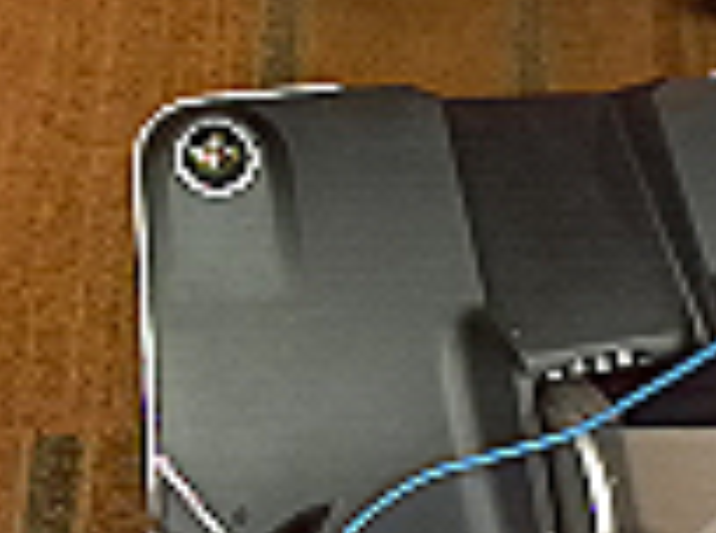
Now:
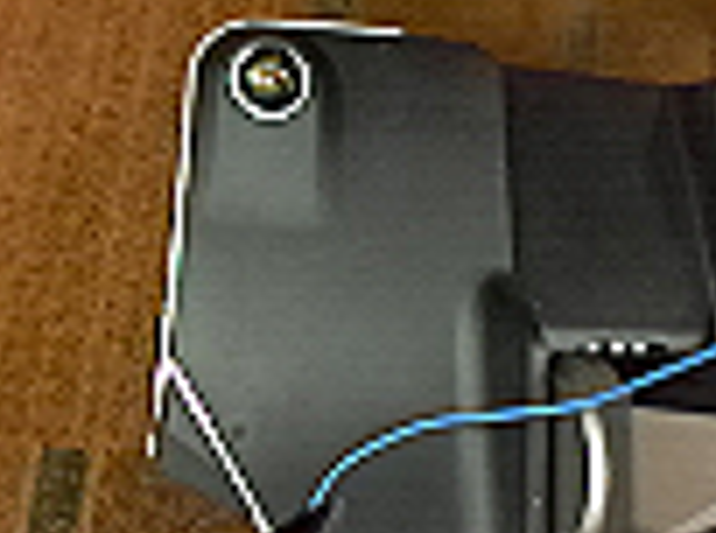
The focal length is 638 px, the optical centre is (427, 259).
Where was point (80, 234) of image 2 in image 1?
[55, 223]
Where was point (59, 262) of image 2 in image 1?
[37, 252]
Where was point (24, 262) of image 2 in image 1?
[2, 255]
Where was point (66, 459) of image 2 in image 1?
[59, 446]
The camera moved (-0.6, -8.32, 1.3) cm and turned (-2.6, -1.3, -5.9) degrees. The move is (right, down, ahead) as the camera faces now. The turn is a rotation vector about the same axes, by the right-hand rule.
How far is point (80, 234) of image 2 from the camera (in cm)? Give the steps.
Same point in image 1: (55, 223)
Lens distortion: small
With the camera's turn undone = (55, 223) rotated by (2.6, 1.3, 5.9) degrees = (79, 157)
Disparity in y = 157 - 234 = -77 px
Pixels from centre = 157 - 259 = -102 px
Depth = (focal length · move down - pixels from centre · move ahead) / disparity = (638 · (-8.32) - (-102) · 1.3) / (-77) = (-5308.16 - (-132.6)) / (-77) = -5175.56 / (-77) = 67.2 cm
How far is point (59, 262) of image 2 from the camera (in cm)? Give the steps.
Same point in image 1: (37, 252)
Lens distortion: small
With the camera's turn undone = (37, 252) rotated by (2.6, 1.3, 5.9) degrees = (60, 184)
Disparity in y = 184 - 262 = -78 px
Pixels from centre = 184 - 259 = -75 px
Depth = (focal length · move down - pixels from centre · move ahead) / disparity = (638 · (-8.32) - (-75) · 1.3) / (-78) = (-5308.16 - (-97.5)) / (-78) = -5210.66 / (-78) = 66.8 cm
